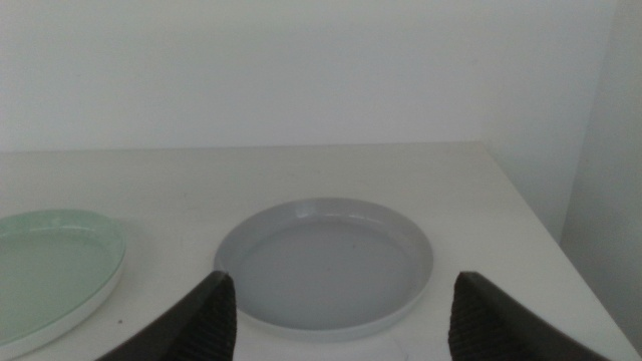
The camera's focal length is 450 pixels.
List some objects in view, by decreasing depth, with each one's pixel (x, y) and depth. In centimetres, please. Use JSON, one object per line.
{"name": "green round plate", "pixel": [57, 267], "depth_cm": 41.8}
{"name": "gray round plate", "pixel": [313, 269], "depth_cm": 39.5}

